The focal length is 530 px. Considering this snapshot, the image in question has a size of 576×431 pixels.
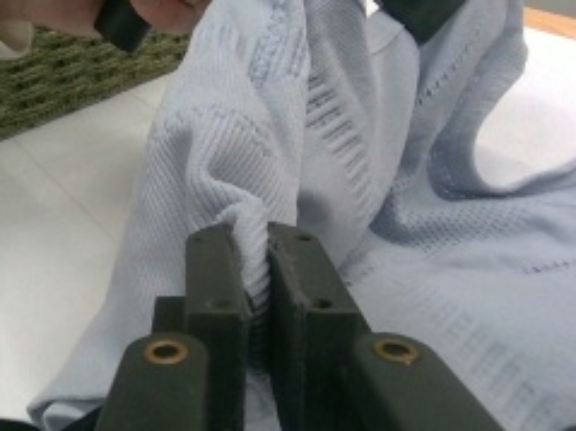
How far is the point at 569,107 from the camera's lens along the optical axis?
0.376 meters

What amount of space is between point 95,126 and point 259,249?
0.903ft

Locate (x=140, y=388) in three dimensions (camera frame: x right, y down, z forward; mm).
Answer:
(-17, 21, 60)

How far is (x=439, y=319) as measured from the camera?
0.225m

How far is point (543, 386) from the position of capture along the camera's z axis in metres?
0.204

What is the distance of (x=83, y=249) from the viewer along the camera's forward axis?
256 millimetres

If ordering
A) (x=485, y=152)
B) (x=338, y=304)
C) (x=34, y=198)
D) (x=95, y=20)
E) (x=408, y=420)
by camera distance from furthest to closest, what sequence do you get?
(x=485, y=152) → (x=34, y=198) → (x=95, y=20) → (x=338, y=304) → (x=408, y=420)

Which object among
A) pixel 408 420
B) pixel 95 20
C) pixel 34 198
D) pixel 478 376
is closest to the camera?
pixel 408 420

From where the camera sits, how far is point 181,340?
70mm

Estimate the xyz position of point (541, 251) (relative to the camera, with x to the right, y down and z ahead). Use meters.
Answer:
(0.113, 0.017, 0.259)

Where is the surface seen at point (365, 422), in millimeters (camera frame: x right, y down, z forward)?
(9, 26, 66)

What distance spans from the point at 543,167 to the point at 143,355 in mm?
307

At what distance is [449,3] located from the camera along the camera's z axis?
0.217m

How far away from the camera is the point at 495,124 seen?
35.8cm

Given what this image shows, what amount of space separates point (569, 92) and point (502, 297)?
0.714ft

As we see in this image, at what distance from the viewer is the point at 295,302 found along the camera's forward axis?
0.081m

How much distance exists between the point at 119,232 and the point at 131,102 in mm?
138

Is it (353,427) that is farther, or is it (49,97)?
(49,97)

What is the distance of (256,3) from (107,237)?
0.148 metres

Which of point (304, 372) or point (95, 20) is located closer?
point (304, 372)

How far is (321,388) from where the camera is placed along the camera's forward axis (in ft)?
0.259

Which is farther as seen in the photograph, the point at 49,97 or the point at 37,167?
the point at 49,97
